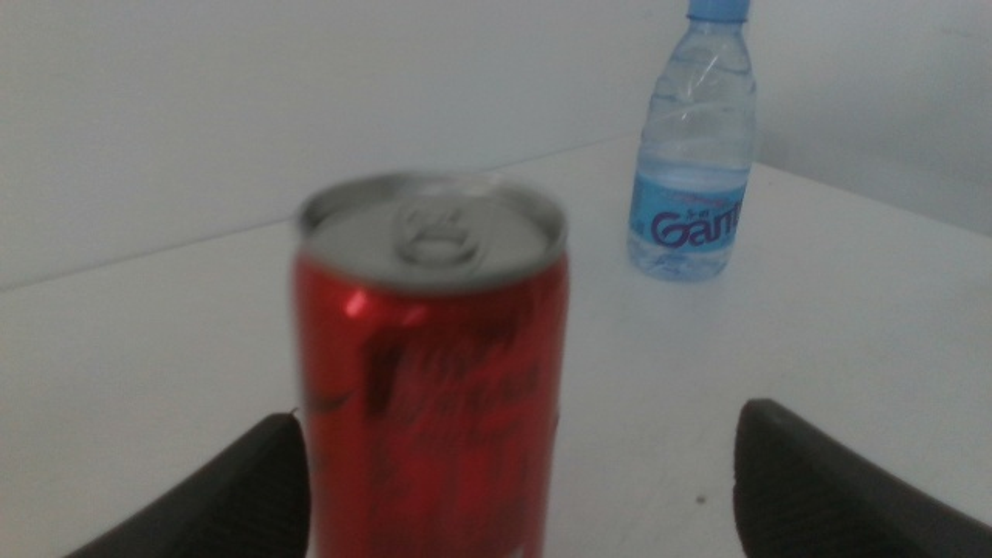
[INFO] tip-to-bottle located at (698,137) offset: 10.7 centimeters to the right, 0.1 centimeters up and 28.3 centimeters forward.
